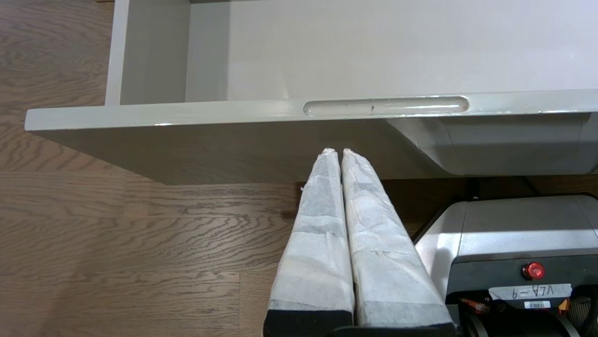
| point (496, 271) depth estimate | 56.1 centimetres |
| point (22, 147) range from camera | 97.0 centimetres |
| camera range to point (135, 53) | 37.7 centimetres |
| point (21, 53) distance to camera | 104.4 centimetres |
